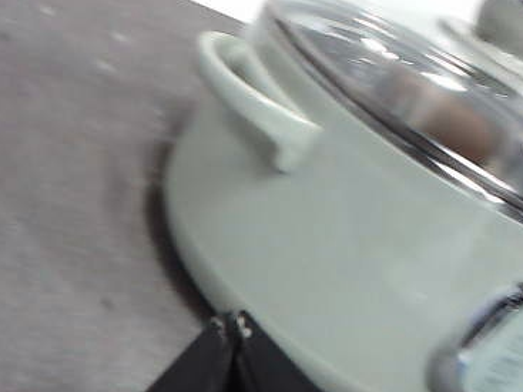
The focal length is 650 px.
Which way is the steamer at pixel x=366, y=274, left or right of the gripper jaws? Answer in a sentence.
In the photo, the steamer at pixel x=366, y=274 is found to the right of the gripper.
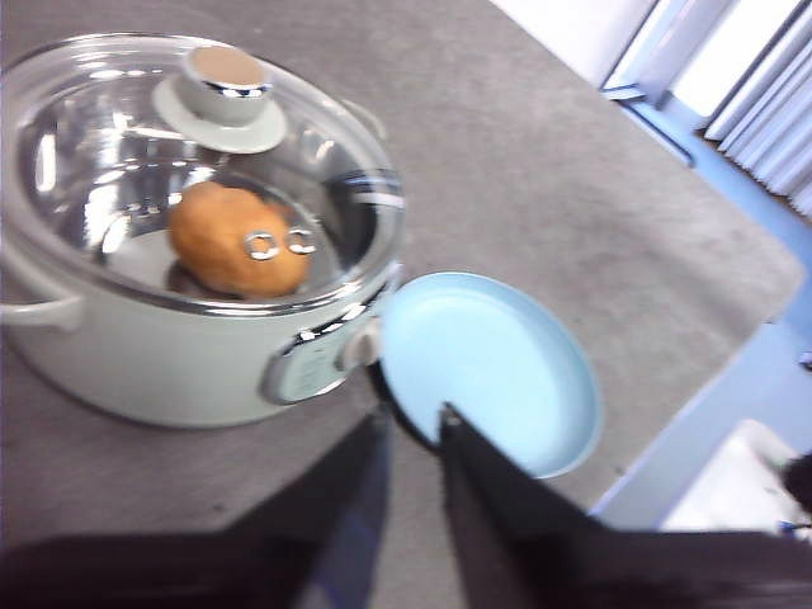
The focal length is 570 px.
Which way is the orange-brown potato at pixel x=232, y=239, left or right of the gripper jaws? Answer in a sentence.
In the photo, the orange-brown potato at pixel x=232, y=239 is found to the left of the gripper.
